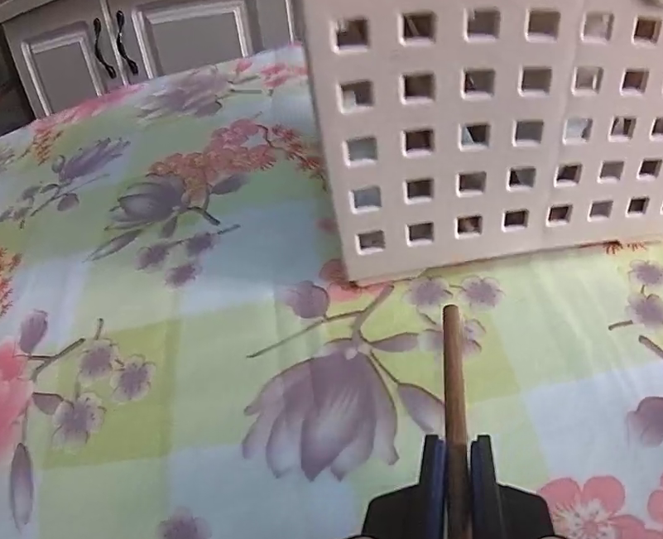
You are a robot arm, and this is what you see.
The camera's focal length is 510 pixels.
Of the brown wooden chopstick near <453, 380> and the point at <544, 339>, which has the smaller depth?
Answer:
The brown wooden chopstick near <453, 380>
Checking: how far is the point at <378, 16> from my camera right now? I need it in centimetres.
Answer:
11.7 cm
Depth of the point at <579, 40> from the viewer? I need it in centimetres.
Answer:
12.0 cm
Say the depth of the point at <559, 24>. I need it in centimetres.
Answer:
11.7 cm
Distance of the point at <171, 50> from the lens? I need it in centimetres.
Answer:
81.1 cm
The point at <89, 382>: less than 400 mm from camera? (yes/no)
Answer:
Yes
